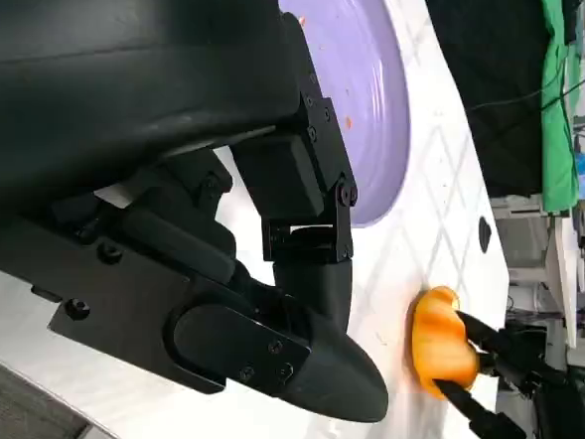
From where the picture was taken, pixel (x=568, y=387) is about thirty-two centimetres away.
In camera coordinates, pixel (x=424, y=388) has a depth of thirty-nine centimetres.
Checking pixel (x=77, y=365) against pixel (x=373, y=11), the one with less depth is pixel (x=77, y=365).
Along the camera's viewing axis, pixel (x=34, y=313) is thirteen centimetres out.
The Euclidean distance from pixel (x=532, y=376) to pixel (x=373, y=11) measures thirty-four centimetres.
